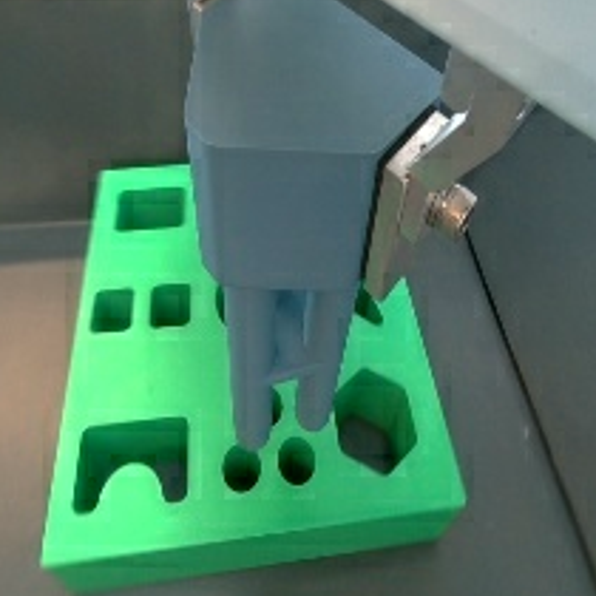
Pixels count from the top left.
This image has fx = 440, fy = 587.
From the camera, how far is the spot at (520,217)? I'd say 38.5 centimeters.
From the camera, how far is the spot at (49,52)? I'd say 33.0 centimeters.
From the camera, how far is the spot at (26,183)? I'd say 37.5 centimeters.
